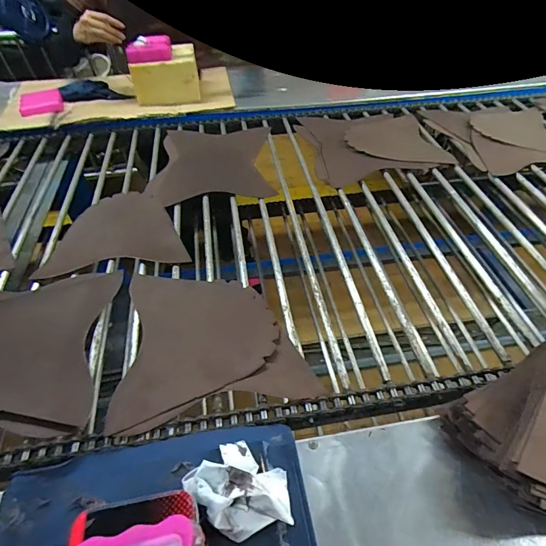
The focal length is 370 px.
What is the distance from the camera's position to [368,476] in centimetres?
40.8

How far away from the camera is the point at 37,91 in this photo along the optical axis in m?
1.030

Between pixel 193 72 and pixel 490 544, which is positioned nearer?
pixel 490 544

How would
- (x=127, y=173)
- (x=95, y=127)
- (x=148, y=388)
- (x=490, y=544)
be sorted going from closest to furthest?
(x=490, y=544)
(x=148, y=388)
(x=127, y=173)
(x=95, y=127)

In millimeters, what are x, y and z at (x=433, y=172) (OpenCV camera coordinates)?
(360, -226, 837)

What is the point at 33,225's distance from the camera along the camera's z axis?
29.47 inches

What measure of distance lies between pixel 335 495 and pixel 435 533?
101mm

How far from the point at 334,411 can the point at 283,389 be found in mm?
71

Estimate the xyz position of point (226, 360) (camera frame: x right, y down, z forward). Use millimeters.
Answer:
(-66, 123, 531)

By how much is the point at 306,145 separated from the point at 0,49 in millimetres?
1280

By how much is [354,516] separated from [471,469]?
14.0 centimetres

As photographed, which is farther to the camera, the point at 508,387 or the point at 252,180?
the point at 252,180

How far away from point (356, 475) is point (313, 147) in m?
0.709

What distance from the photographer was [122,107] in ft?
3.334

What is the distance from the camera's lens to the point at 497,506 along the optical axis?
38.5 cm

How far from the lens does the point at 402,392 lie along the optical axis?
49.2 centimetres

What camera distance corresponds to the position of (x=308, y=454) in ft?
1.391

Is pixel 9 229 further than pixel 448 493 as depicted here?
Yes

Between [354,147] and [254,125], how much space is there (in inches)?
11.49

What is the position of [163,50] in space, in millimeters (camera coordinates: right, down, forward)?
(-288, -585, 984)

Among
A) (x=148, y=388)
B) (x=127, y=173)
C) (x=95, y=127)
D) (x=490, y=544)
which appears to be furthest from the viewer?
(x=95, y=127)

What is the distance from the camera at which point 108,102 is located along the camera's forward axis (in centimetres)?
103.9

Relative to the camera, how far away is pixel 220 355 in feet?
1.762
